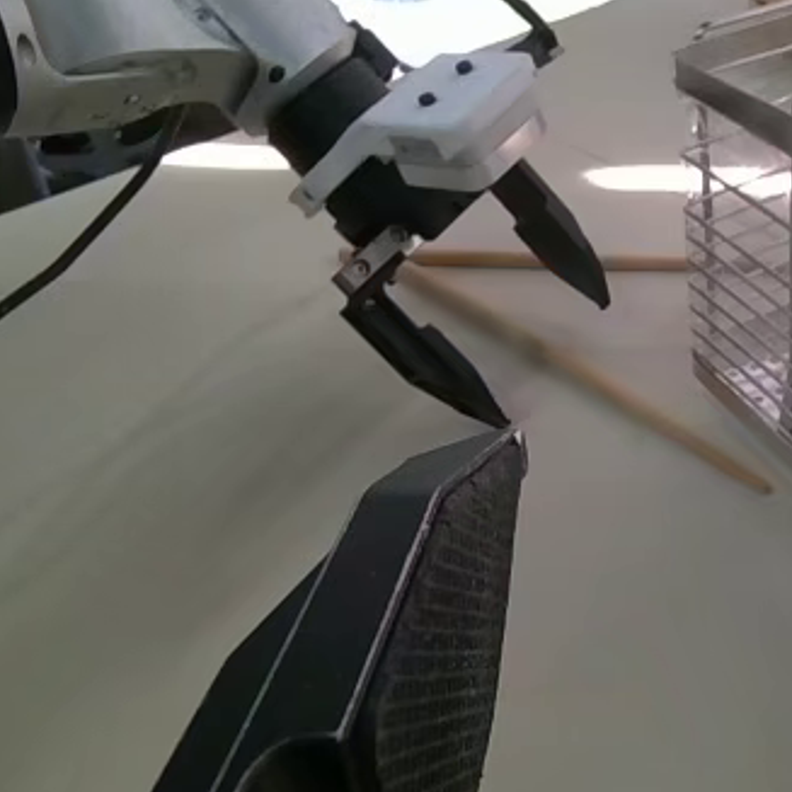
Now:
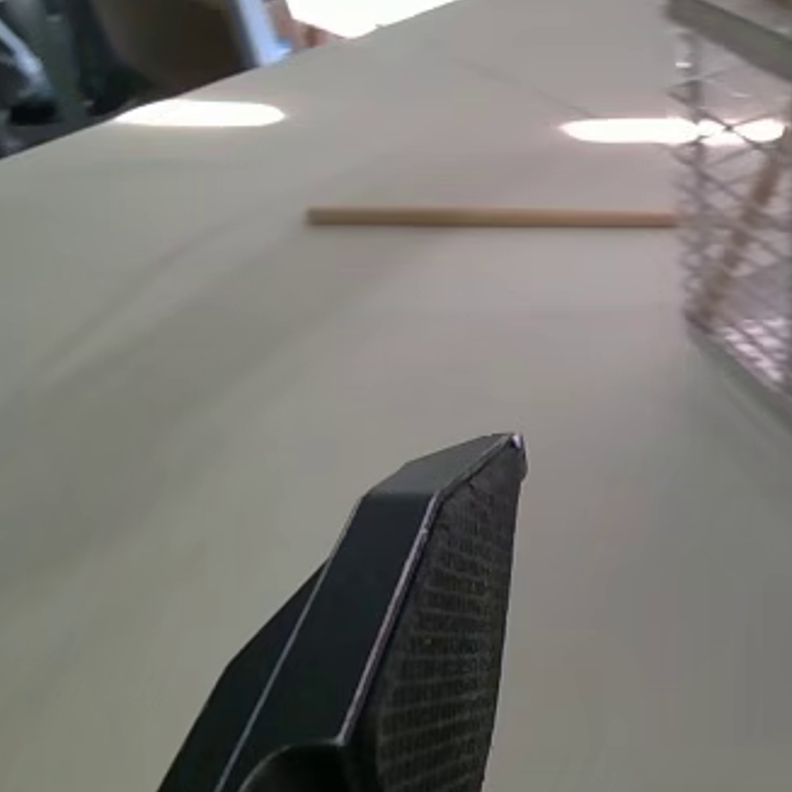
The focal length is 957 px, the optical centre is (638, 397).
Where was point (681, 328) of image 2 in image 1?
[691, 368]
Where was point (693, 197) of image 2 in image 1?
[702, 250]
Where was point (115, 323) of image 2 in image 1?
[159, 355]
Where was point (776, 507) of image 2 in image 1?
[775, 538]
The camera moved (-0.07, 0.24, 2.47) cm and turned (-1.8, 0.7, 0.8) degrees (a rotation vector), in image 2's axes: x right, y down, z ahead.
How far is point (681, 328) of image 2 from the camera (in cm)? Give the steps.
Match in image 1: (691, 368)
Lens distortion: small
Corrected for the turn = (691, 368) rotated by (1.8, -0.7, -0.8) degrees = (679, 337)
Disparity in y = 337 - 328 = 9 px, too small to triangulate
Estimated depth ≈ 37.7 cm
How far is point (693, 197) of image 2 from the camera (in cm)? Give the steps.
Match in image 1: (702, 250)
Lens distortion: small
Corrected for the turn = (702, 250) rotated by (1.8, -0.7, -0.8) degrees = (688, 218)
Disparity in y = 218 - 197 = 21 px
Pixels from centre = 218 - 397 = -179 px
Depth = (focal length * move down - pixels from centre * move ahead) / disparity = (957 * 0.24 - (-179) * 2.47) / 21 = (229.68 - (-442.13)) / 21 = 671.81 / 21 = 32.0 cm
